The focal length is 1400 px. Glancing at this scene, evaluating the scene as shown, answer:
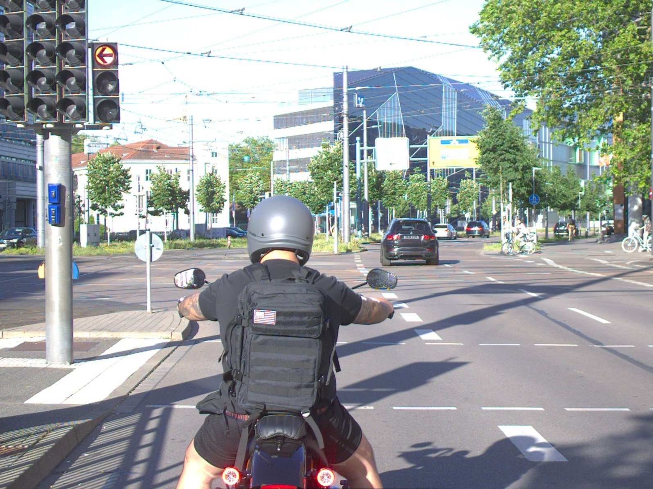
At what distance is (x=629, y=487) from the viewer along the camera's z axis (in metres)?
8.16

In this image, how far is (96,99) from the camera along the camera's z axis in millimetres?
13664

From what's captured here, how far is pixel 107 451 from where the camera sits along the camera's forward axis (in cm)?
911

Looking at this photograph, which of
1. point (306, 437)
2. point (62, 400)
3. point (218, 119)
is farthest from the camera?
point (218, 119)

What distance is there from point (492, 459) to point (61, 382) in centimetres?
512

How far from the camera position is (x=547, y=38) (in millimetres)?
65505

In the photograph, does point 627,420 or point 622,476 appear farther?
point 627,420

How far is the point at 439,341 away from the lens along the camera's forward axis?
1754cm

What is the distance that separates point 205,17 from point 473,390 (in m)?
17.1

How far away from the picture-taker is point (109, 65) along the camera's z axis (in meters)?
13.8

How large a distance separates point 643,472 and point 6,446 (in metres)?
3.91

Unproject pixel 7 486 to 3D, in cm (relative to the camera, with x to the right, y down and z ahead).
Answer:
(-169, 127, 741)

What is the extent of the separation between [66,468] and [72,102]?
6.00 m

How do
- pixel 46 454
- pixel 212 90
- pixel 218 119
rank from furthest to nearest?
pixel 218 119
pixel 212 90
pixel 46 454

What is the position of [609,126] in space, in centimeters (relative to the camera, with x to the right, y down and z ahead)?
(1294, -538, 6387)

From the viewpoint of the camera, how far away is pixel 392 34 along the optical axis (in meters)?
33.5

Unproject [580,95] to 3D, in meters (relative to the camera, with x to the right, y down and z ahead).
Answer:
(12.36, -7.24, 68.20)

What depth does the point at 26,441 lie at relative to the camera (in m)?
8.73

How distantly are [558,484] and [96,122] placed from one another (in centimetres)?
697

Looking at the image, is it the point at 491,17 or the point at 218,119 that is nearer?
the point at 218,119

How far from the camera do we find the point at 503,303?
24691 millimetres

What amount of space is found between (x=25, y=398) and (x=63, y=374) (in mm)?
1749

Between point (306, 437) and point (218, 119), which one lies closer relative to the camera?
point (306, 437)
